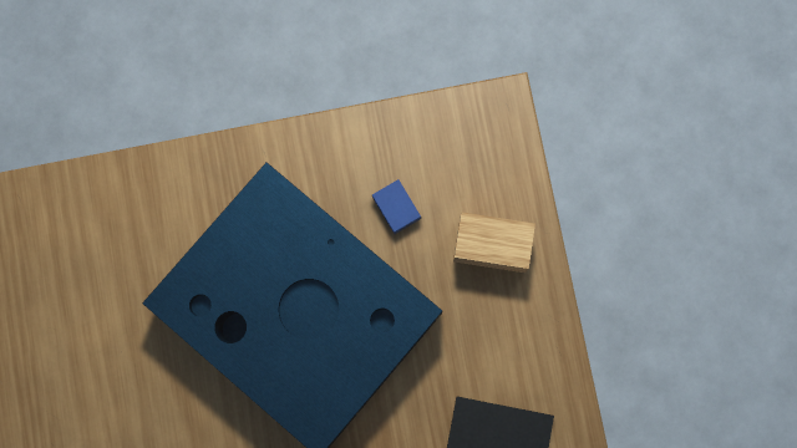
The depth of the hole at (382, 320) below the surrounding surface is 13mm.
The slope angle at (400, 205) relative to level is 0°.
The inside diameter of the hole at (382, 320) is 22mm.
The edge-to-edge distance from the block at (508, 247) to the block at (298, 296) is 45mm.
